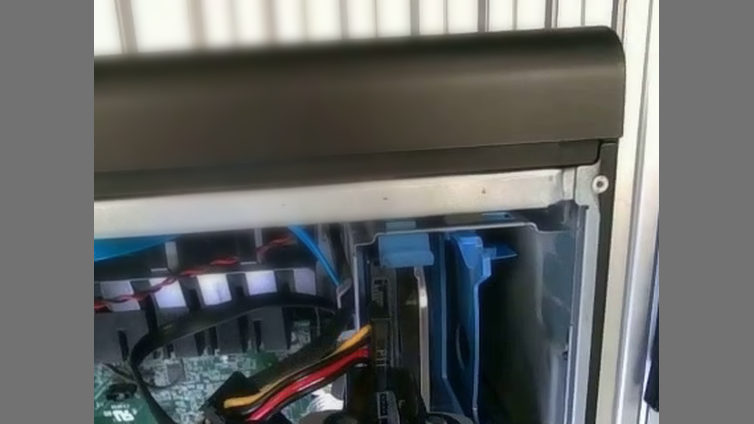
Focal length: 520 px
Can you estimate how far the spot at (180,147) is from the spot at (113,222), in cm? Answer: approximately 2.9 cm
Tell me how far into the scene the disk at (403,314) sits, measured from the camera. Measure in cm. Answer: approximately 17.3 cm
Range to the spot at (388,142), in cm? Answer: approximately 14.1 cm
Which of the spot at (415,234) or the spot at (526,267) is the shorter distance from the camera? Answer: the spot at (415,234)
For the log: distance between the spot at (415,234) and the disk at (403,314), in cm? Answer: approximately 2.9 cm
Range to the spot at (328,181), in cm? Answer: approximately 14.3 cm
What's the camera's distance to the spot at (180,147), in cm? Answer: approximately 13.5 cm
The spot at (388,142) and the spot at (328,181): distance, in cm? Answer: approximately 1.9 cm
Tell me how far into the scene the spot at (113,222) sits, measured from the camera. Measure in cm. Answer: approximately 13.9 cm
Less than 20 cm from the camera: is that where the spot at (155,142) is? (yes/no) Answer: yes
